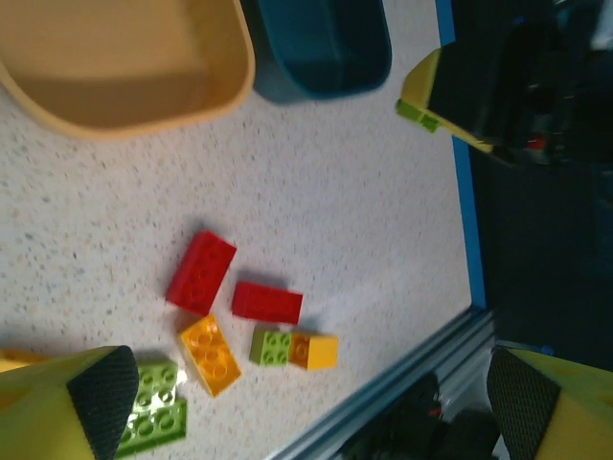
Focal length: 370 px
Operator: After a horizontal flip of this photo, the red lego located at (198, 277) would be on which side of the gripper: left or right?
Robot: right
Operator: Which side of the image, right or left, is nearer to the orange container located at (109, 69)?
Robot: left
Operator: The red lego located at (198, 277) would fall on which page of a book spread, left or right, if the image is printed mirrored?
Robot: right
